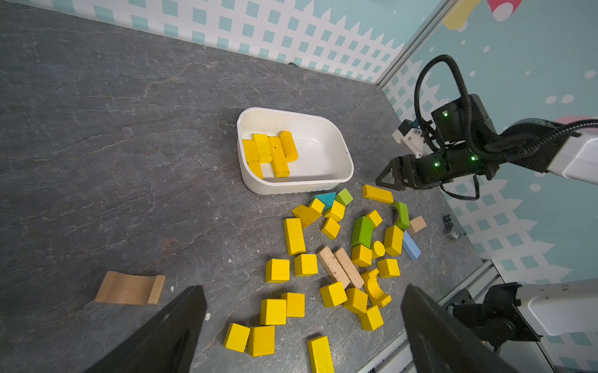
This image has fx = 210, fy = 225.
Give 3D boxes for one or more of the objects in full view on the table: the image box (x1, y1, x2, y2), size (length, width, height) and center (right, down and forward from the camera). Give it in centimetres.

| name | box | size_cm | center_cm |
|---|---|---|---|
| green block | [351, 216, 374, 248] | [6.0, 3.8, 2.9] | [13.3, 9.6, 45.2] |

